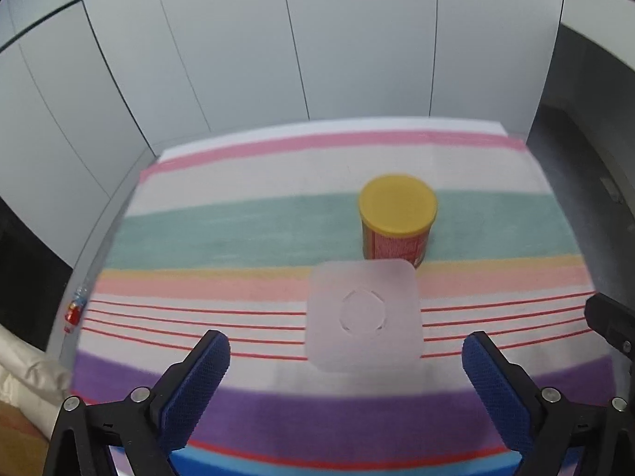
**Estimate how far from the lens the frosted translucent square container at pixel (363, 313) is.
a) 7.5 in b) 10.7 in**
a

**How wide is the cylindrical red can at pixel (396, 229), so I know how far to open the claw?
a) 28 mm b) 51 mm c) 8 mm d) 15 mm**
b

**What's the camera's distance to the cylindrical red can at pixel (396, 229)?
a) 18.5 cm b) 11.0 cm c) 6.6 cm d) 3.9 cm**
a

